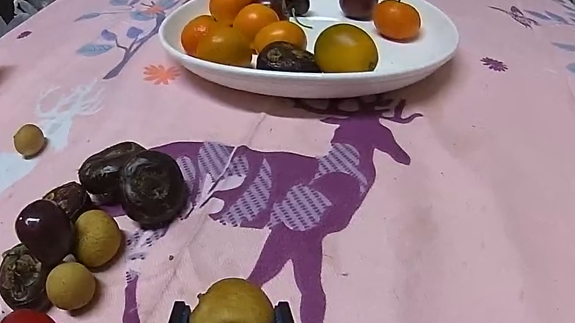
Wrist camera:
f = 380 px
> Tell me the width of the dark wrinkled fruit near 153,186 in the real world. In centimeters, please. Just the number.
3.3
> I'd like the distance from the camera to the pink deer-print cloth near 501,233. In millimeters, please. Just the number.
155
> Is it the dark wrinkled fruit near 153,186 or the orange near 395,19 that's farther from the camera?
orange
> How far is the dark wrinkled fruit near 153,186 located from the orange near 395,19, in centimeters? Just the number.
25.1
